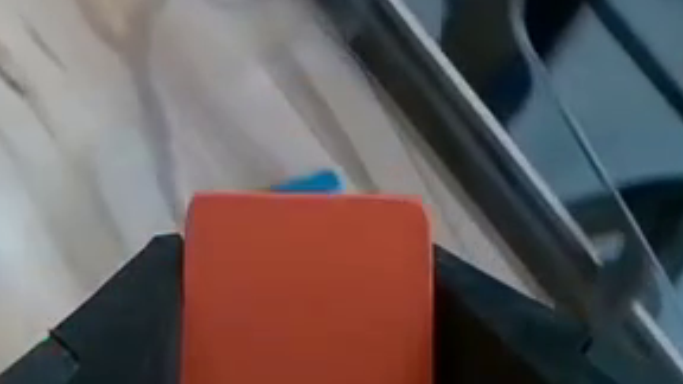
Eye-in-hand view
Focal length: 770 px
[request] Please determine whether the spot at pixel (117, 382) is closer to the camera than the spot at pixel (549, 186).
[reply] yes
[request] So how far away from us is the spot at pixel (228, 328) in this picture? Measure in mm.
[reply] 90 millimeters
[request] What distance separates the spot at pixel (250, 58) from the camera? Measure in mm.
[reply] 348 millimeters
